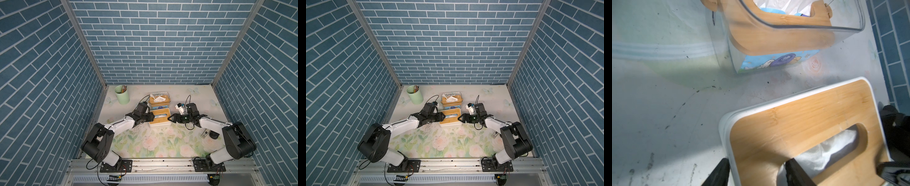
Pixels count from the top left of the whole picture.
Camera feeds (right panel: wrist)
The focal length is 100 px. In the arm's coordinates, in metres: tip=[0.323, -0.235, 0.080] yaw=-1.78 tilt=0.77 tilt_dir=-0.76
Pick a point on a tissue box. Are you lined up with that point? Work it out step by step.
Tissue box: pixel (805, 112)
Where the gripper would land, going straight down: (757, 158)
Error right in the image: about 0.044 m
Error up in the image: about 0.039 m
Image right, in the arm's axes = (cos(yaw), sin(yaw)) = (cos(-1.78), sin(-1.78)) = (-0.208, -0.978)
Image up, in the arm's axes = (-sin(yaw), cos(yaw)) = (0.978, -0.208)
Move = error right * image right + error up * image up = 0.044 * (-0.208, -0.978) + 0.039 * (0.978, -0.208) = (0.029, -0.051) m
New position = tip + move = (0.323, -0.235) + (0.029, -0.051) = (0.352, -0.286) m
Distance to move = sqrt(0.029^2 + (-0.051)^2) = 0.059 m
Lined up (within 0.02 m)? 0.059 >= 0.02, so no
